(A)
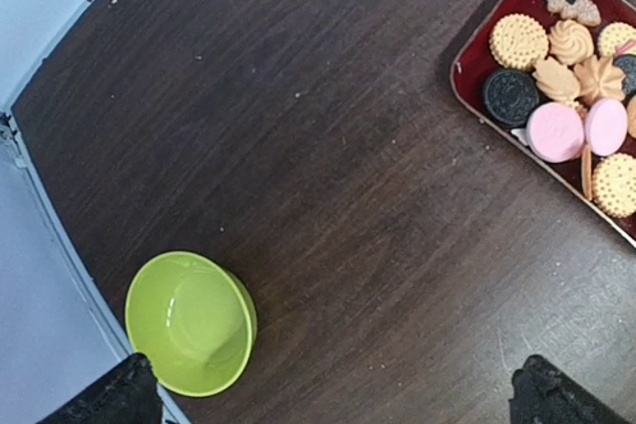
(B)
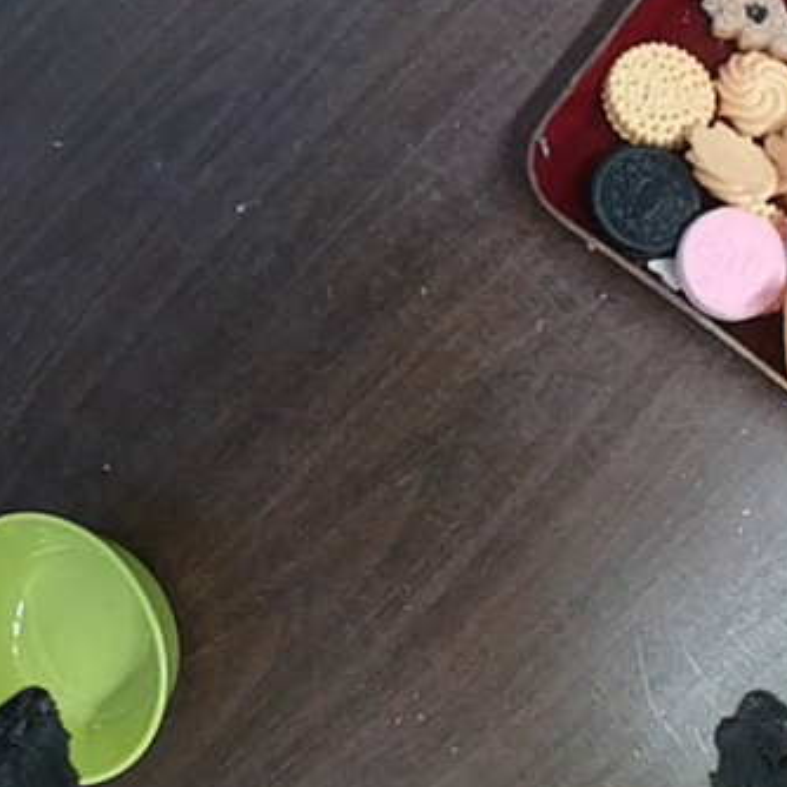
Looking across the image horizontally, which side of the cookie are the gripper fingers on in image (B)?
left
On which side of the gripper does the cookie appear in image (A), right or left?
right
